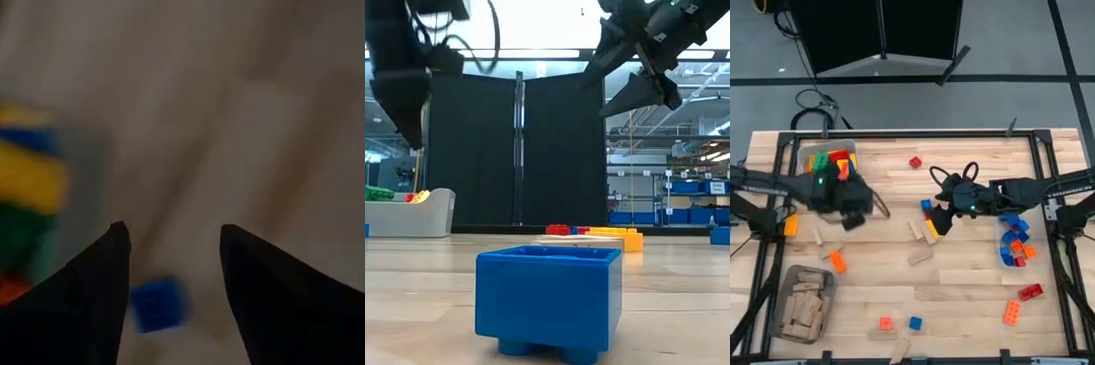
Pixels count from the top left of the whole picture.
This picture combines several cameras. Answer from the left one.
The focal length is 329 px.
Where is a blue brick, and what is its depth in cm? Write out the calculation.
Position in the image: (157, 302)
Opposite edges: (132, 310), (186, 297)
Apparent size = √((186 − 132)² + (310 − 297)²) = 56 px
Actual size ≈ 4.0 cm
Depth = focal length × actual size ÷ apparent size = 329 × 4.0 ÷ 56 = 23.5 cm
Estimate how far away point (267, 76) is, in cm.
21.7
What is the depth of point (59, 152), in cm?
22.2
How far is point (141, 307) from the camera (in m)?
0.231
